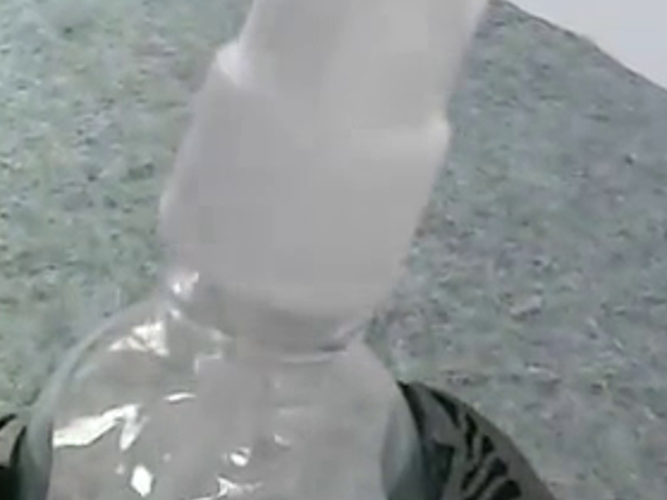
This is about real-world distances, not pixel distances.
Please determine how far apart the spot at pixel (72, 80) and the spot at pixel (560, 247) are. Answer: Roughly 17.9cm
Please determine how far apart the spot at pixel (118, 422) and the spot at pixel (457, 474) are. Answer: Roughly 3.5cm
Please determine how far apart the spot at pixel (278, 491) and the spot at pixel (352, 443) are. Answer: Roughly 0.9cm
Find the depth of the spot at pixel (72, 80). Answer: Roughly 36.8cm
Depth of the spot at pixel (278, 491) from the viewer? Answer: Roughly 11.2cm
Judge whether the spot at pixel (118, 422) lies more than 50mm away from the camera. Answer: Yes
